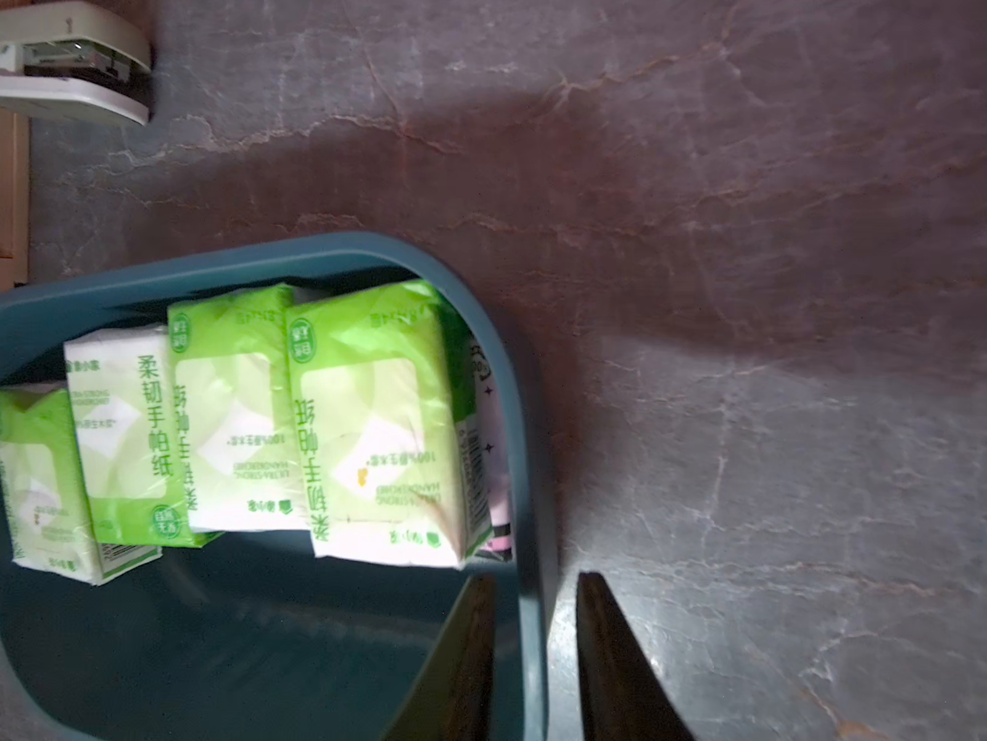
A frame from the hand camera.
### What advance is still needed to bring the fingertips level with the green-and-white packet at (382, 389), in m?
Something like 0.037 metres.

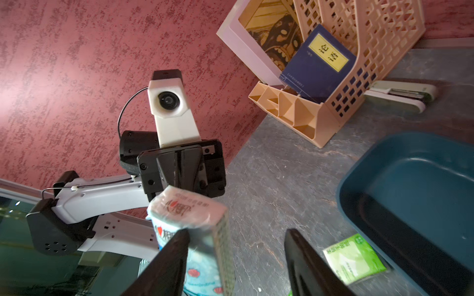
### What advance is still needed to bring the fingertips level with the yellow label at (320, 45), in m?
Something like 0.375 metres.

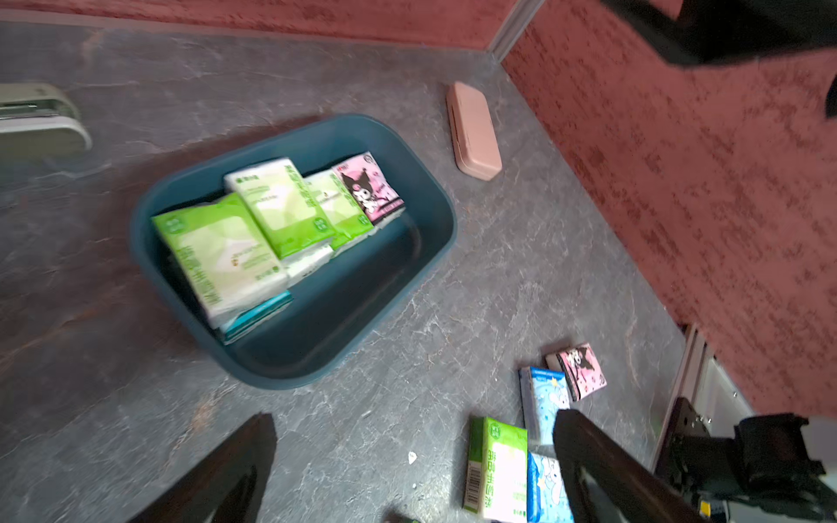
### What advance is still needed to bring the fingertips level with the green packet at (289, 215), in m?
Something like 0.158 metres.

